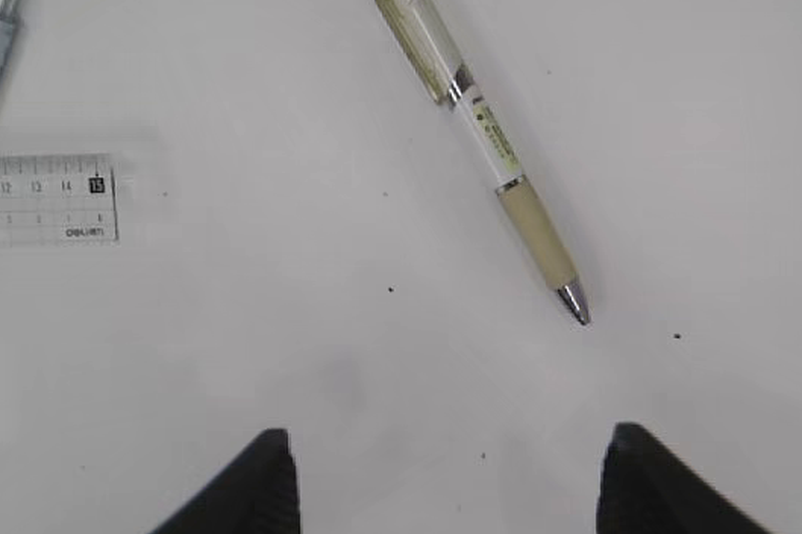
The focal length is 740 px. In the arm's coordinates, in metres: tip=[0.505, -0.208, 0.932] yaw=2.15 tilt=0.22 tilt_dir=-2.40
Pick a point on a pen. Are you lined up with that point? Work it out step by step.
Pen: at (410, 12)
Where the gripper would land: (452, 281)
Gap right in the image: about -0.013 m
Gap up in the image: about 0.088 m
Image right, in the arm's axes = (cos(yaw), sin(yaw)) = (cos(2.15), sin(2.15)) = (-0.547, 0.837)
Image up, in the arm's axes = (-sin(yaw), cos(yaw)) = (-0.837, -0.547)
Move = gap right * image right + gap up * image up = -0.013 * (-0.547, 0.837) + 0.088 * (-0.837, -0.547) = (-0.067, -0.059) m
Goal = tip + move = (0.505, -0.208) + (-0.067, -0.059) = (0.438, -0.267) m
Length of the move = sqrt((-0.067)^2 + (-0.059)^2) = 0.089 m
Lined up (within 0.02 m)? 0.089 >= 0.02, so no
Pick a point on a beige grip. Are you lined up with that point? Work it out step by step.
Beige grip: at (520, 202)
Where the gripper would land: (452, 281)
Gap right in the image: about 0.023 m
Gap up in the image: about 0.028 m
Image right, in the arm's axes = (cos(yaw), sin(yaw)) = (cos(2.15), sin(2.15)) = (-0.547, 0.837)
Image up, in the arm's axes = (-sin(yaw), cos(yaw)) = (-0.837, -0.547)
Move = gap right * image right + gap up * image up = 0.023 * (-0.547, 0.837) + 0.028 * (-0.837, -0.547) = (-0.036, 0.004) m
Goal = tip + move = (0.505, -0.208) + (-0.036, 0.004) = (0.469, -0.204) m
Length of the move = sqrt((-0.036)^2 + 0.004^2) = 0.036 m
Lined up (within 0.02 m)? 0.036 >= 0.02, so no
